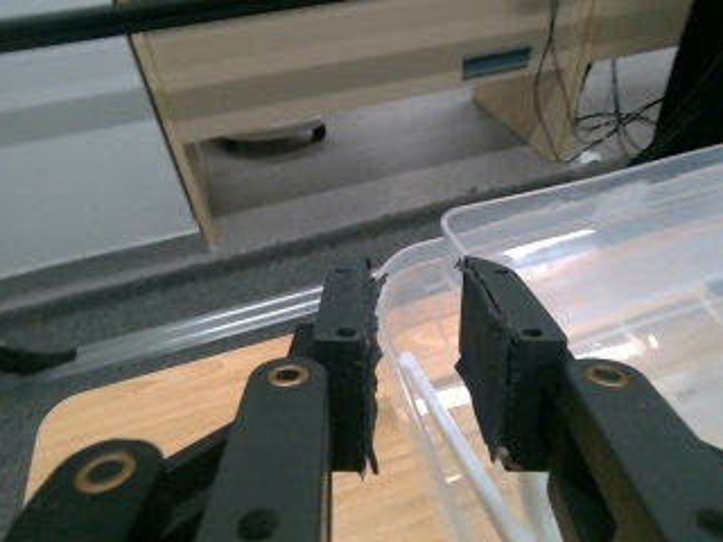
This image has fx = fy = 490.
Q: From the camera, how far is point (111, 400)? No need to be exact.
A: 10 inches.
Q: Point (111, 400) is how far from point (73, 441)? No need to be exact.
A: 1 inch.
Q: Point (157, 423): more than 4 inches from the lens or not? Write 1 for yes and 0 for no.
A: 1
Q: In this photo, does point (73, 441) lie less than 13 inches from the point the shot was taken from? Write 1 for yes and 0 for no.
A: 1
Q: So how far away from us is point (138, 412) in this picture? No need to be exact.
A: 10 inches.
